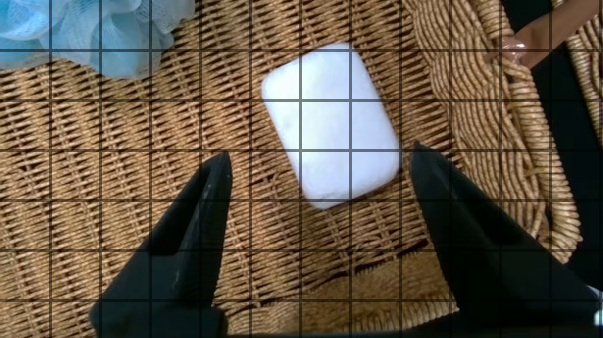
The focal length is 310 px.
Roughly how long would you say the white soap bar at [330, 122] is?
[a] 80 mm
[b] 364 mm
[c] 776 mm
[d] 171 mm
a
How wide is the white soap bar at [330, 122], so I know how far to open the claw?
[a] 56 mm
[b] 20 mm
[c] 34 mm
a
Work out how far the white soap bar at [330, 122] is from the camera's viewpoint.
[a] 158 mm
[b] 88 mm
a
